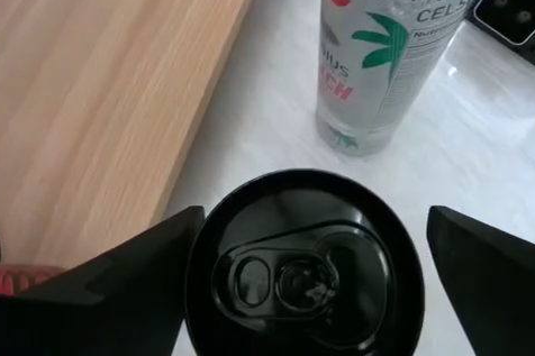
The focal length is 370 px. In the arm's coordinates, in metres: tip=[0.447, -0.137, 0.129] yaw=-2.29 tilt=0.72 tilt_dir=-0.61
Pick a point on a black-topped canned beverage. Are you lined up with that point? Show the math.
Black-topped canned beverage: at (299, 272)
Going straight down, the gripper lands at: (313, 220)
Offset right in the image ~ -0.003 m
Offset up in the image ~ -0.016 m
Image right, in the arm's axes = (cos(yaw), sin(yaw)) = (cos(-2.29), sin(-2.29)) = (-0.659, -0.752)
Image up, in the arm's axes = (-sin(yaw), cos(yaw)) = (0.752, -0.659)
Move = offset right * image right + offset up * image up = -0.003 * (-0.659, -0.752) + (-0.016) * (0.752, -0.659) = (-0.010, 0.013) m
Goal = tip + move = (0.447, -0.137) + (-0.010, 0.013) = (0.437, -0.124) m
Distance to move = sqrt((-0.010)**2 + 0.013**2) = 0.016 m
Lined up (within 0.02 m)? 0.016 < 0.02, so yes
